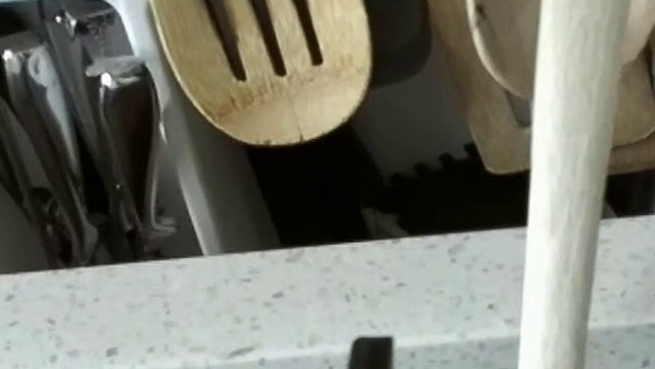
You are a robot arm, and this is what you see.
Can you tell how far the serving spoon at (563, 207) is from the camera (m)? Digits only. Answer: 0.186
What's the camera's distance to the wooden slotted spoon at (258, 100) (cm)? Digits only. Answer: 27.3
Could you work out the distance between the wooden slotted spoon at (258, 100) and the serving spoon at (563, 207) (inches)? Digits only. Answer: 4.5
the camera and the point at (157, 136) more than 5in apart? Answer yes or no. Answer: yes
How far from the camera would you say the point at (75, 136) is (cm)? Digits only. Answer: 32.5
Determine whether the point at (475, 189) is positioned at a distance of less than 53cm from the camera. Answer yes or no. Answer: yes
